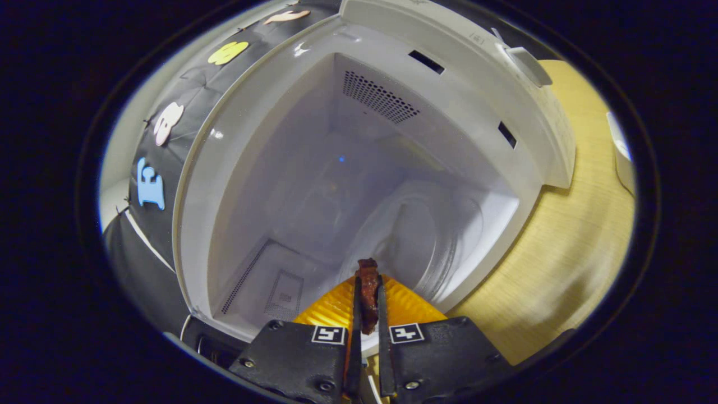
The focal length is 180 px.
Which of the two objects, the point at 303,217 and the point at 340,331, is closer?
the point at 340,331

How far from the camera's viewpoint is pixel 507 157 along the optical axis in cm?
10.9

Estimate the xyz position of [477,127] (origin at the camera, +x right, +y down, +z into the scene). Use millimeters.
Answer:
(88, -68, 100)

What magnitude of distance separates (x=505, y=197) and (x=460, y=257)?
0.276ft

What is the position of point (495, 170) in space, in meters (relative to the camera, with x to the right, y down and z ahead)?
(0.119, -0.036, 0.121)

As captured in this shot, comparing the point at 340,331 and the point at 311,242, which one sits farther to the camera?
the point at 311,242

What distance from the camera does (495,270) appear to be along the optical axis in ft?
0.464

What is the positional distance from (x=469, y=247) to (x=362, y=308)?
4.88 inches

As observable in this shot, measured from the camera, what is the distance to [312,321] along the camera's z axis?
0.235 feet

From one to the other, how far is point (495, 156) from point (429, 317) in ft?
0.471

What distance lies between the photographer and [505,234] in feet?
0.409

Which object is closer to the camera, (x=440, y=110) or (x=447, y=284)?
(x=440, y=110)

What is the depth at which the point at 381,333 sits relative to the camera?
61 millimetres

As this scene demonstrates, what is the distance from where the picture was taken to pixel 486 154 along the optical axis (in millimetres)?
113

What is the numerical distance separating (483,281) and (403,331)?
0.487ft

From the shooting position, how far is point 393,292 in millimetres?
106

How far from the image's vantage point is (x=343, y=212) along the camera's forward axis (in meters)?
0.404

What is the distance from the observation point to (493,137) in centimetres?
10.2

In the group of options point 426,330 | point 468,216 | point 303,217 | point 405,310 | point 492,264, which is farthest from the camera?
point 303,217

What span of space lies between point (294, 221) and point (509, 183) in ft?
1.297

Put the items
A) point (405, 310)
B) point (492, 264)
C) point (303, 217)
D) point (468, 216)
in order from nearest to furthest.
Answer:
point (405, 310), point (492, 264), point (468, 216), point (303, 217)

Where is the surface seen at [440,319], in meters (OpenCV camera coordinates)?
(0.043, 0.068, 0.069)
